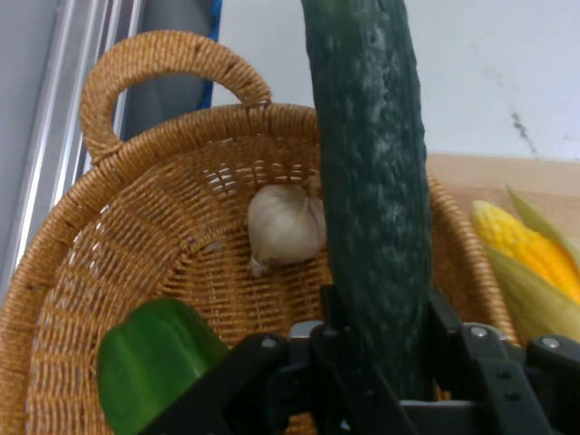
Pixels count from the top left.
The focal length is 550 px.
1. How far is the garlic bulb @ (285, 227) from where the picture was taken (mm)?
about 329 mm
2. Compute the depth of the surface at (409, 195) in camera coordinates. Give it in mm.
about 143 mm
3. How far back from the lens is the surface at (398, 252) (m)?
about 0.143 m
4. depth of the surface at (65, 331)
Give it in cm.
about 34.1 cm
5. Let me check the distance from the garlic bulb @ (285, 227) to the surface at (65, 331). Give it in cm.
about 15.1 cm
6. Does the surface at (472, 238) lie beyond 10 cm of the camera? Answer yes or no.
yes
